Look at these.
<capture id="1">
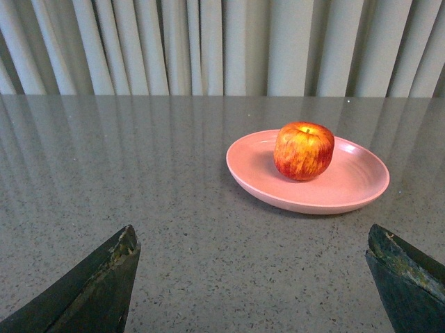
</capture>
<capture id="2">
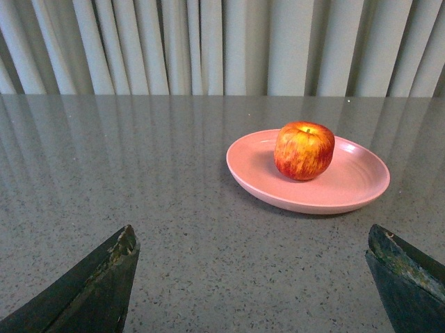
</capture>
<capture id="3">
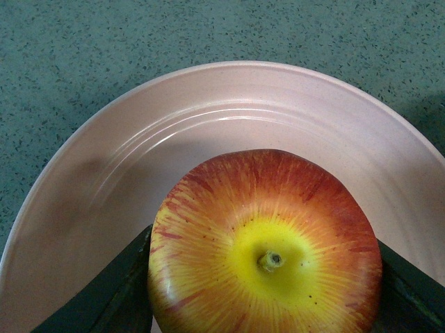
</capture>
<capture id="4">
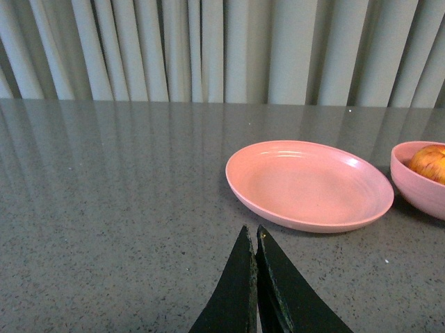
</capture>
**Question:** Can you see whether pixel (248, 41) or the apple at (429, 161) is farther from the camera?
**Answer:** Pixel (248, 41)

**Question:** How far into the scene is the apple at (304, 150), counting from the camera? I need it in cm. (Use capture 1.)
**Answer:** About 30.7 centimeters

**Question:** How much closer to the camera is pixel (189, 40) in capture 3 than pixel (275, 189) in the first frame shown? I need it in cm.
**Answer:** 14.6 centimeters

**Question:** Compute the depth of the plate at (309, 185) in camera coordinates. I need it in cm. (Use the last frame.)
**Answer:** About 35.8 centimeters

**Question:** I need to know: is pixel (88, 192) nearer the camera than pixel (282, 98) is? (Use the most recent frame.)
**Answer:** Yes

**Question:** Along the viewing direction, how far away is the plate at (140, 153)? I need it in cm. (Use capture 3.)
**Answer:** About 13.8 centimeters

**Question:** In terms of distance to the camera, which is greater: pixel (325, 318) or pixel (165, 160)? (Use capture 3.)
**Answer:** Pixel (165, 160)

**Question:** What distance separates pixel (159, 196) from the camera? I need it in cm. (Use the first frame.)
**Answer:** About 32.3 centimeters

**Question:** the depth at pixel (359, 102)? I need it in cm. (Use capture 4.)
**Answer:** About 72.7 centimeters

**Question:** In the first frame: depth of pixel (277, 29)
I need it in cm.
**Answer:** About 65.0 centimeters

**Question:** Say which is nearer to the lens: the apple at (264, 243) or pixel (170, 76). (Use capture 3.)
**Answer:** The apple at (264, 243)

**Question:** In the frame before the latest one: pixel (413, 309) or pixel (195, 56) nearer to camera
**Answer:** Pixel (413, 309)

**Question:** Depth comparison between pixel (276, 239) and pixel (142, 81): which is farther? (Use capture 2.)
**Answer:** Pixel (142, 81)

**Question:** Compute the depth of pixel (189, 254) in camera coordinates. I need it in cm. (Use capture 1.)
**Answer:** About 24.4 centimeters

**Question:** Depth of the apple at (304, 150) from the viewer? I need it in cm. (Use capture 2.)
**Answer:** About 30.6 centimeters

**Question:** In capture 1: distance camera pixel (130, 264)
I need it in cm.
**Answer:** About 9.0 centimeters

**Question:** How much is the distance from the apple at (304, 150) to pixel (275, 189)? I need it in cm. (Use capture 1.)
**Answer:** About 5.7 centimeters

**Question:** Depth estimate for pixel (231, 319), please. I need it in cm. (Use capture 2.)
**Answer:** About 19.1 centimeters

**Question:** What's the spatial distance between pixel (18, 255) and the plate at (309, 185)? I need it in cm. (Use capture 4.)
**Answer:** About 32.2 centimeters

